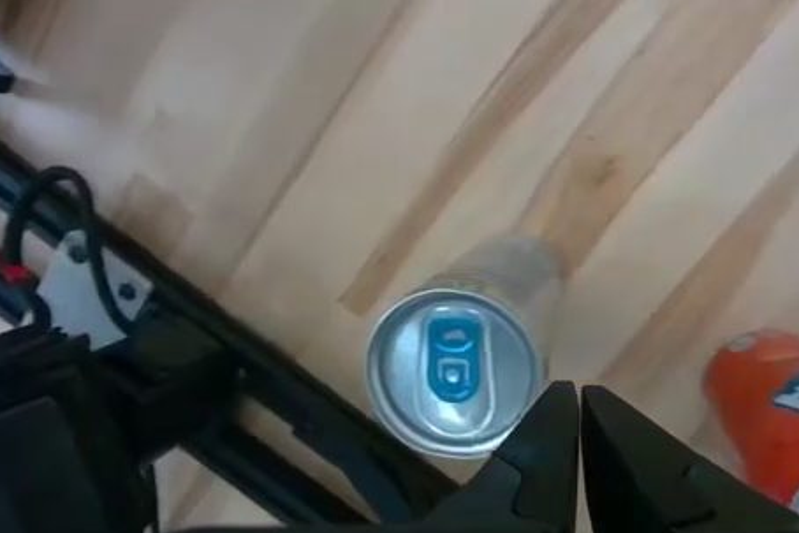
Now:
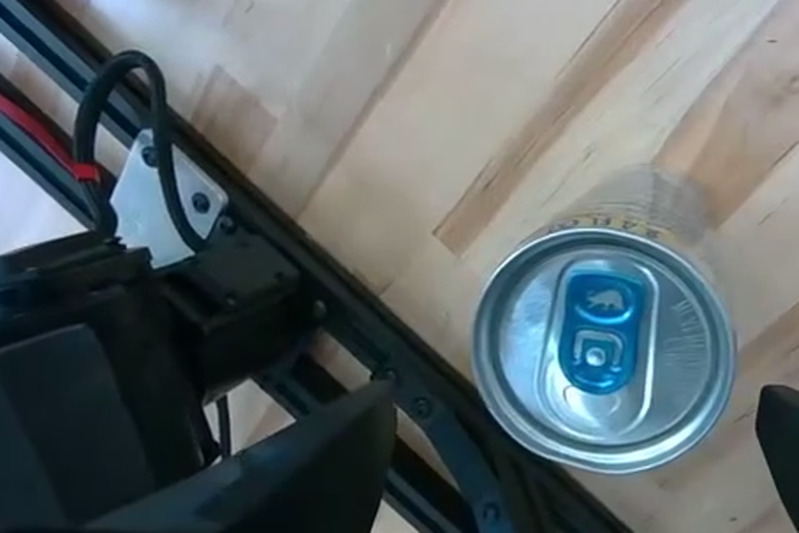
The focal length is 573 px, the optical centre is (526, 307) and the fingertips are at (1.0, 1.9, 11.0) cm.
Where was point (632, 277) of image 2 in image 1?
[470, 319]
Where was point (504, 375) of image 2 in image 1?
[391, 398]
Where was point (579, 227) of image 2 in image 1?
[430, 289]
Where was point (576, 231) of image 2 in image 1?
[428, 292]
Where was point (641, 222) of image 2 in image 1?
[472, 282]
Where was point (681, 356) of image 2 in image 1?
[510, 370]
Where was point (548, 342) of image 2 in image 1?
[419, 369]
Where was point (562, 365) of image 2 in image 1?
[430, 385]
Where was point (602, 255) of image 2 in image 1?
[449, 306]
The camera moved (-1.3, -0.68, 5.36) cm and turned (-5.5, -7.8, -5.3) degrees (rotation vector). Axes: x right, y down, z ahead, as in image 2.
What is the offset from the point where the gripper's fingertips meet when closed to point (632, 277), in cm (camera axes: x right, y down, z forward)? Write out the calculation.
In image 1: (470, 319)
Lens distortion: small
Corrected for the turn = (470, 319) rotated by (5.5, 7.8, 5.3) degrees = (550, 262)
Shift in x = 550 − 632 = -82 px
Pixels from centre = 550 − 526 = 24 px
Depth = (focal length × move right − pixels from centre × move ahead) / shift = (573 × (-1.3) − 24 × 5.36) / (-82) = (-744.9 − 128.64) / (-82) = -873.54 / (-82) = 10.7 cm
Right of the camera = (x − centre x) × depth / focal length = (632 − 526) × 10.7 / 573 = 2.0 cm
Down from the camera = (y − centre y) × depth / focal length = (277 − 307) × 10.7 / 573 = -0.6 cm
From the fingertips = (right, down, depth) − fingertips = (2.0, -0.6, 10.7) − (1.0, 1.9, 11.0) = (1.0, -2.5, -0.3) cm
Between the fingers? no
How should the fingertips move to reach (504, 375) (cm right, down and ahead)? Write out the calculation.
In image 1: (391, 398)
Lens distortion: small
Corrected for the turn = (391, 398) rotated by (5.5, 7.8, 5.3) degrees = (467, 332)
Shift in y = 332 − 375 = -43 px
Pixels from centre = 332 − 307 = 25 px
Depth = (focal length × move down − pixels from centre × move ahead) / shift = (573 × (-0.68) − 25 × 5.36) / (-43) = (-389.64 − 134) / (-43) = -523.64 / (-43) = 12.2 cm
Right of the camera = (x − centre x) × depth / focal length = (504 − 526) × 12.2 / 573 = -0.5 cm
Down from the camera = (y − centre y) × depth / focal length = (375 − 307) × 12.2 / 573 = 1.4 cm
From the fingertips = (right, down, depth) − fingertips = (-0.5, 1.4, 12.2) − (1.0, 1.9, 11.0) = (-1.5, -0.5, 1.2) cm
Between the fingers? maybe
